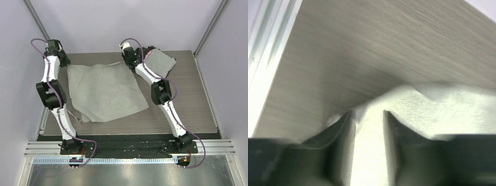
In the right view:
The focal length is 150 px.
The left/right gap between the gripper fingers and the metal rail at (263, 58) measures 17.3 centimetres to the left.
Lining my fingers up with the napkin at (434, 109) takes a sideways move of 13.7 centimetres to the right.
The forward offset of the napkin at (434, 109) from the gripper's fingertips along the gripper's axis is 10.0 centimetres.
